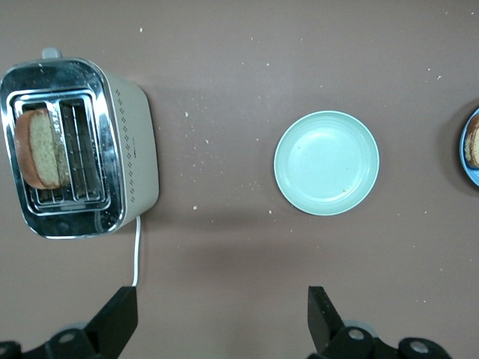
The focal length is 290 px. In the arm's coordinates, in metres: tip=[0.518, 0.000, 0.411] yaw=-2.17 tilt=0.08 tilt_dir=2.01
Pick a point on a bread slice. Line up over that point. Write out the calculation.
Bread slice: at (40, 155)
Where the gripper would land: (244, 181)
Offset right in the image: about -0.249 m
Offset up in the image: about 0.071 m
Image right, in the arm's axes = (cos(yaw), sin(yaw)) = (cos(-2.17), sin(-2.17)) = (-0.564, -0.826)
Image up, in the arm's axes = (-sin(yaw), cos(yaw)) = (0.826, -0.564)
Move = offset right * image right + offset up * image up = -0.249 * (-0.564, -0.826) + 0.071 * (0.826, -0.564) = (0.199, 0.166) m
Target = tip + move = (0.518, 0.000) + (0.199, 0.166) = (0.717, 0.166) m
Distance to move = sqrt(0.199^2 + 0.166^2) = 0.259 m
Lined up already (within 0.02 m)? 0.259 >= 0.02, so no
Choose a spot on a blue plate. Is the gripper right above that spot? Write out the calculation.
Blue plate: at (326, 157)
Where the gripper would land: (244, 181)
Offset right in the image: about 0.159 m
Offset up in the image: about 0.046 m
Image right, in the arm's axes = (cos(yaw), sin(yaw)) = (cos(-2.17), sin(-2.17)) = (-0.564, -0.826)
Image up, in the arm's axes = (-sin(yaw), cos(yaw)) = (0.826, -0.564)
Move = offset right * image right + offset up * image up = 0.159 * (-0.564, -0.826) + 0.046 * (0.826, -0.564) = (-0.052, -0.157) m
Target = tip + move = (0.518, 0.000) + (-0.052, -0.157) = (0.466, -0.157) m
Distance to move = sqrt((-0.052)^2 + (-0.157)^2) = 0.165 m
Lined up (within 0.02 m)? 0.165 >= 0.02, so no
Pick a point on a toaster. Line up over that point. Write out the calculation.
Toaster: at (102, 126)
Where the gripper would land: (244, 181)
Offset right in the image: about -0.185 m
Offset up in the image: about 0.105 m
Image right, in the arm's axes = (cos(yaw), sin(yaw)) = (cos(-2.17), sin(-2.17)) = (-0.564, -0.826)
Image up, in the arm's axes = (-sin(yaw), cos(yaw)) = (0.826, -0.564)
Move = offset right * image right + offset up * image up = -0.185 * (-0.564, -0.826) + 0.105 * (0.826, -0.564) = (0.191, 0.094) m
Target = tip + move = (0.518, 0.000) + (0.191, 0.094) = (0.709, 0.094) m
Distance to move = sqrt(0.191^2 + 0.094^2) = 0.213 m
Lined up already (within 0.02 m)? 0.213 >= 0.02, so no
